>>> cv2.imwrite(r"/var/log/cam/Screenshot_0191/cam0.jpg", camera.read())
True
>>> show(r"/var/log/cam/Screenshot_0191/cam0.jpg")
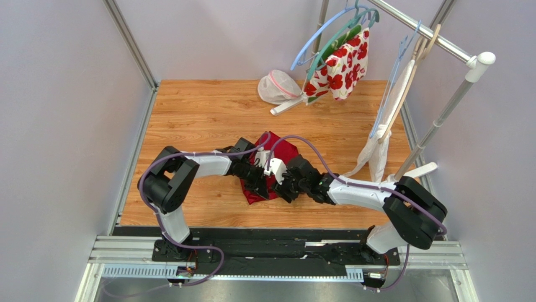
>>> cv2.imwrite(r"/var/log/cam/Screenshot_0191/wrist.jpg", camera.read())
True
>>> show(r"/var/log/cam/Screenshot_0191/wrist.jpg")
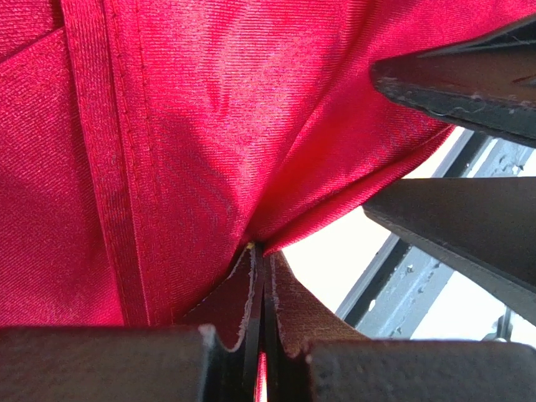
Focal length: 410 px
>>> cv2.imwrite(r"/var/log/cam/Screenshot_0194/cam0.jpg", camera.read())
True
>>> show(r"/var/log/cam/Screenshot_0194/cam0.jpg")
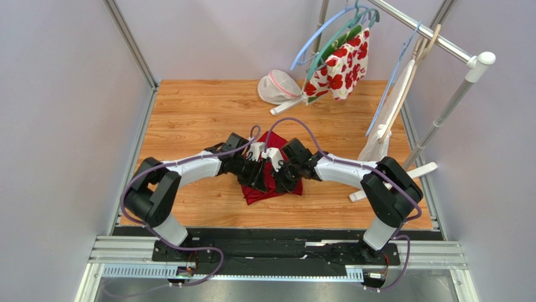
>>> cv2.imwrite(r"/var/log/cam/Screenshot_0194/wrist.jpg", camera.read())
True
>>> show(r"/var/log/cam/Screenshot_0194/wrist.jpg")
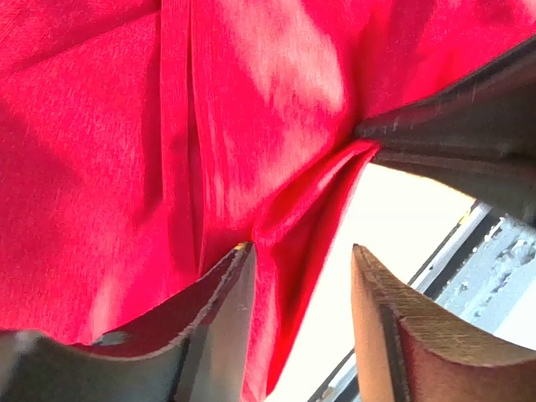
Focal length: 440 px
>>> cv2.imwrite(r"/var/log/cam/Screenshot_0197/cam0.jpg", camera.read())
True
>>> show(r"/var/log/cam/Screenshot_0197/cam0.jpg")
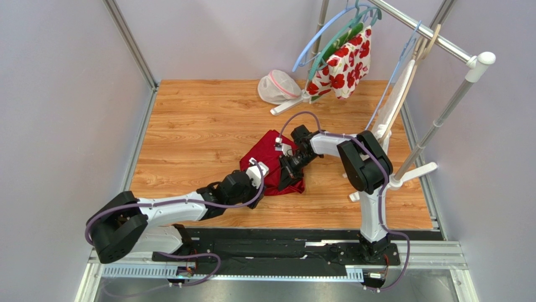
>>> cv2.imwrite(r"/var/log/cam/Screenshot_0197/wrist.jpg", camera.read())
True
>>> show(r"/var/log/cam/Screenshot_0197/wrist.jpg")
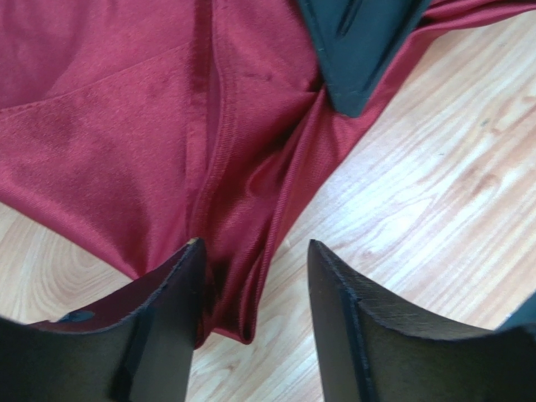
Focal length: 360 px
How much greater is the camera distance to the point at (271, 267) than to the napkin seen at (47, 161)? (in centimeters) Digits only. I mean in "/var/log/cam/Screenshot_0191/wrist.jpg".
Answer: 2.7
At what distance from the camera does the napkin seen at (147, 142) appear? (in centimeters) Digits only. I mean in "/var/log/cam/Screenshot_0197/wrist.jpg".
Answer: 17.5
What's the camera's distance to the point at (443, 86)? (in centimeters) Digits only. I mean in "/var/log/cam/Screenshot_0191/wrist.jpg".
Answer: 9.6
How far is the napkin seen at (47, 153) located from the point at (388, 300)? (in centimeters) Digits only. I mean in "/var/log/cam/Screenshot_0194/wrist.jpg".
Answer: 9.8
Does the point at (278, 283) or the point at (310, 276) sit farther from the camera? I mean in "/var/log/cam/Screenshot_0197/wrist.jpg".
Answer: point at (278, 283)
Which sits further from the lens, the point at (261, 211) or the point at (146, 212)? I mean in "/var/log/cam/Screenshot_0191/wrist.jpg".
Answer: point at (261, 211)
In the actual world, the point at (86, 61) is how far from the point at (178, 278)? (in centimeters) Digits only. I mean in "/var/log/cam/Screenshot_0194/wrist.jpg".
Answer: 7.7
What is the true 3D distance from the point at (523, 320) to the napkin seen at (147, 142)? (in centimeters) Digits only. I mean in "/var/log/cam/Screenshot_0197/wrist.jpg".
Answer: 21.1
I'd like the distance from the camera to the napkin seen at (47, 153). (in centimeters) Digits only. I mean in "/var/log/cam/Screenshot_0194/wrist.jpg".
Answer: 12.5
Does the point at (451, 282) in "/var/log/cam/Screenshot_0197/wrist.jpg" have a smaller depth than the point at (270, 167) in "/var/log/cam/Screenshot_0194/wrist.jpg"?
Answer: no
